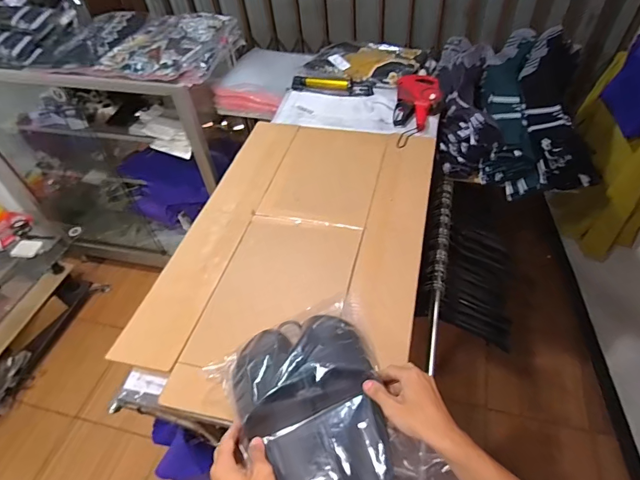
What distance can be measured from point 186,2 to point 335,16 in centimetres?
86.9

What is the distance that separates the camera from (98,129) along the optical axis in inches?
60.76

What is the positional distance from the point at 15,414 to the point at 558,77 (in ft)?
7.341

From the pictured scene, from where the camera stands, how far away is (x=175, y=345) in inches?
27.12

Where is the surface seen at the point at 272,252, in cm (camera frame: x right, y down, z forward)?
(-9.7, 2.7, 82.1)

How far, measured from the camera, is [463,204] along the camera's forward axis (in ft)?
3.566

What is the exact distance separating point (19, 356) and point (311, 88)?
154.7cm

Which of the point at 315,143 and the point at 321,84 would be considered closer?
the point at 315,143

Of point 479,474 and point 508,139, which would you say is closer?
point 479,474

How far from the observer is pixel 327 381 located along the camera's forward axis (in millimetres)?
562

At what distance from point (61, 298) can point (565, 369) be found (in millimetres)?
2142

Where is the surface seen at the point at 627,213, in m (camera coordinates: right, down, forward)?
(1.094, -0.092, 1.319)

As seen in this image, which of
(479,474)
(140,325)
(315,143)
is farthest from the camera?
(315,143)

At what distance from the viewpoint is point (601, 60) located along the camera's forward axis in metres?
1.736

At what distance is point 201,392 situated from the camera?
25.14 inches

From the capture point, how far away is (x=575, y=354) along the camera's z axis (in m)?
1.467

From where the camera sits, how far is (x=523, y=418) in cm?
138.9

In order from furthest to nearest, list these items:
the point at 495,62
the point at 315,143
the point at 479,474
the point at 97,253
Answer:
the point at 97,253 → the point at 495,62 → the point at 315,143 → the point at 479,474

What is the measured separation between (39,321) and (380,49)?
5.732ft

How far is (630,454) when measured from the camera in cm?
124.6

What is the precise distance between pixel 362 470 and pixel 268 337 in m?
0.245

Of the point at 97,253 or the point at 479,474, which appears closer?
the point at 479,474

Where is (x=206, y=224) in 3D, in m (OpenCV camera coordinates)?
(-0.247, -0.033, 0.882)
